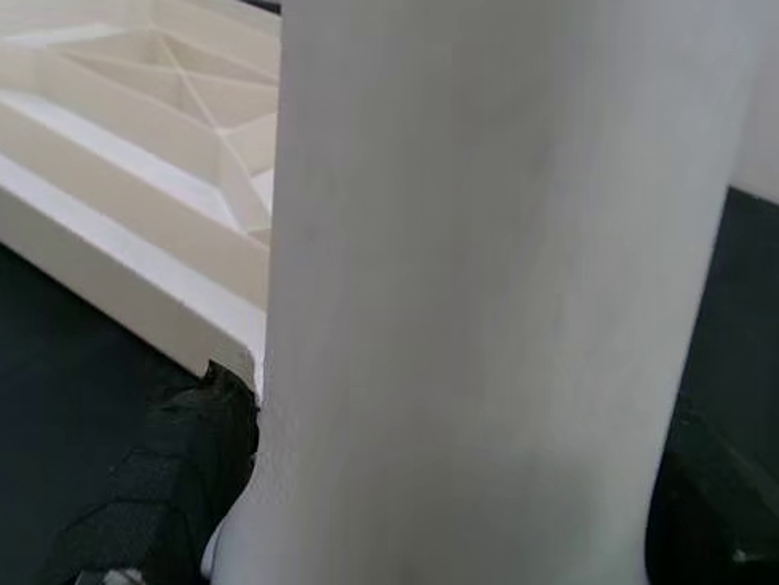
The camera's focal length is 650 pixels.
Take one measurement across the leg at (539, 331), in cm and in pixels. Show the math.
True size ~ 4.0 cm
Edges: (269, 297), (687, 351)
Size in pixels = sqrt((687 - 269)**2 + (351 - 297)**2) = 421 px
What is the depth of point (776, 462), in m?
0.25
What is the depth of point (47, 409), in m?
0.23
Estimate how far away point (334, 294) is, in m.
0.06
